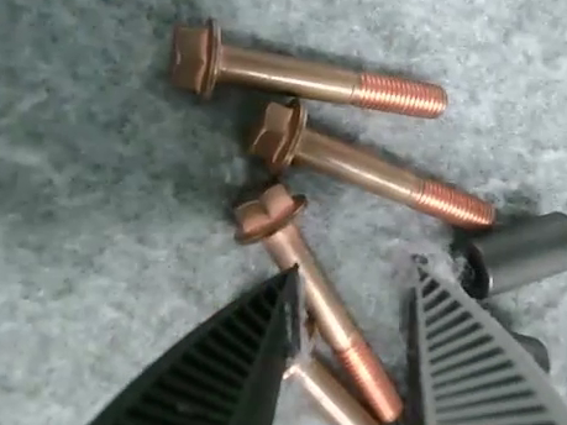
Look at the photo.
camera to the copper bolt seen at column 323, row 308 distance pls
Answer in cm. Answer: 14cm.
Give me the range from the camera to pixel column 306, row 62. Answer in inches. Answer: 5in.
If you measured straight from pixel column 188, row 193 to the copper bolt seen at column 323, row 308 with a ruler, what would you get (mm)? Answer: 44mm.
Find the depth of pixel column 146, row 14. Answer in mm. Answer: 136mm.
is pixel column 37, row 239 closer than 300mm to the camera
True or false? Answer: True.
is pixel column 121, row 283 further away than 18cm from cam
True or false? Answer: False.
